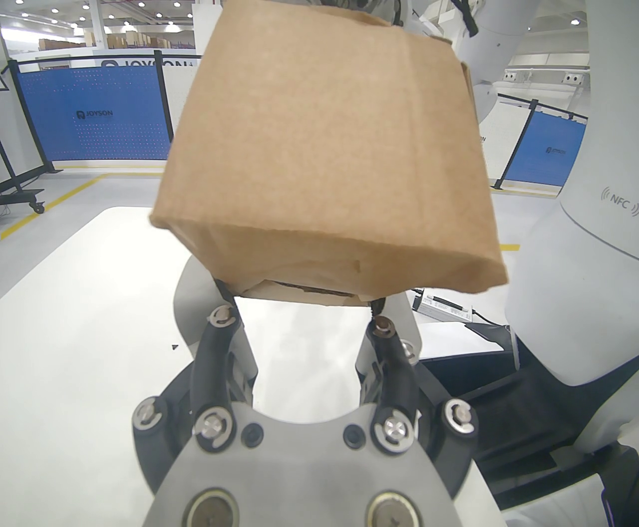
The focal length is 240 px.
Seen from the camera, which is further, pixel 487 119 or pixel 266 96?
pixel 487 119

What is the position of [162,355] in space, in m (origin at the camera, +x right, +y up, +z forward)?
(-0.172, -0.106, 0.282)

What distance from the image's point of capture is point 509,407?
52.4 cm

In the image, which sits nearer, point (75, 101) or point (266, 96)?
point (266, 96)

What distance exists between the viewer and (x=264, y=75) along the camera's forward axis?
0.06 m

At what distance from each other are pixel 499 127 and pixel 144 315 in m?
4.09

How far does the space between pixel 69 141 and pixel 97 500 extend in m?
3.77

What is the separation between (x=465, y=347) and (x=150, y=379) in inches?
28.71

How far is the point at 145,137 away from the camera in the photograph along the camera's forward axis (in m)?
2.56

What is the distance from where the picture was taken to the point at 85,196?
2.09 m

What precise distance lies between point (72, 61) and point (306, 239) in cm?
375.3

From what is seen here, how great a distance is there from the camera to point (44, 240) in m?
1.49

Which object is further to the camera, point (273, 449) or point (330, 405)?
point (330, 405)

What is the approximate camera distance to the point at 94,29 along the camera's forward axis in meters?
3.02

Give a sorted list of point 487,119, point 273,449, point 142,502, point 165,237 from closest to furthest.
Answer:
point 273,449 < point 142,502 < point 165,237 < point 487,119

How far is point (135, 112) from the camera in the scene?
2.40m

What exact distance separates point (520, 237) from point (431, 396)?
108.21 inches

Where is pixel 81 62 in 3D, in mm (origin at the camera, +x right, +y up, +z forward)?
(-2278, 2094, 2136)

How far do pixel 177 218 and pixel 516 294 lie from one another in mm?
445

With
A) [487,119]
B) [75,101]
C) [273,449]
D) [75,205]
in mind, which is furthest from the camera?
[487,119]

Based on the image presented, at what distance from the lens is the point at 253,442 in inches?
2.37

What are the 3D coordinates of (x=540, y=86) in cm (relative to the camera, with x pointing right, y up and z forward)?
(408.0, 314.9, 368.9)

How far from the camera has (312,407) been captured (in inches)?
10.04
